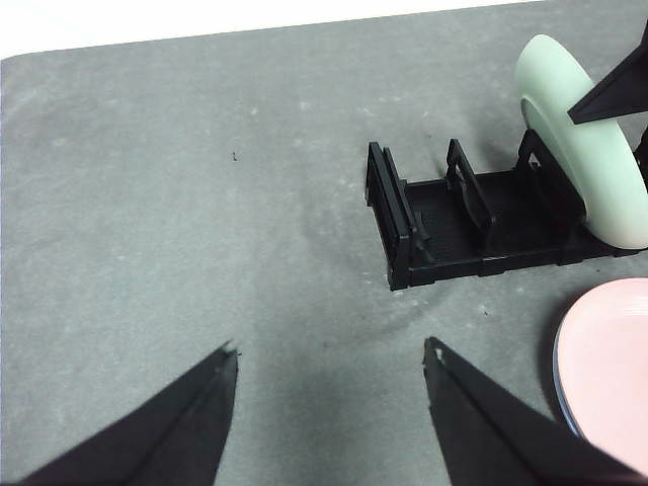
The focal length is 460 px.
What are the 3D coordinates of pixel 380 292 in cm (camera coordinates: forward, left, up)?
(42.3, -4.5, -4.5)

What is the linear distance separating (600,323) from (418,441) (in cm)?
18.5

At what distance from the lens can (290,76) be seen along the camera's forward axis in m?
0.63

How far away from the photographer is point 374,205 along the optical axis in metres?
0.48

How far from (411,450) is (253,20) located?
2.075 feet

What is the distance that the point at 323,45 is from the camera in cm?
68.1

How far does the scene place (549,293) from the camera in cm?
42.2

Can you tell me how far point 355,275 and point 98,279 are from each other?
0.24 meters

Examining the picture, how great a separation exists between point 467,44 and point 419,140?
0.23 meters

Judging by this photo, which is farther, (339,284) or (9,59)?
(9,59)

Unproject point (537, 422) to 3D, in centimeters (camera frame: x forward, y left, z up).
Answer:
(8.0, -3.6, -3.1)

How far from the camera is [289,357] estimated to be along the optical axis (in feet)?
1.27

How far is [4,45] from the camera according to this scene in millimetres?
667

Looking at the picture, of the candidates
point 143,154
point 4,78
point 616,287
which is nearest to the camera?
point 616,287

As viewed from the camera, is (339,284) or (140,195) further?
(140,195)

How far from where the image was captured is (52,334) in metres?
0.40

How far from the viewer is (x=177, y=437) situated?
0.09m

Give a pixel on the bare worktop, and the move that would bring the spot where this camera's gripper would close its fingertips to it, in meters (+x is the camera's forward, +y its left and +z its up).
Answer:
(153,203), offset (0.372, 0.193, 0.073)
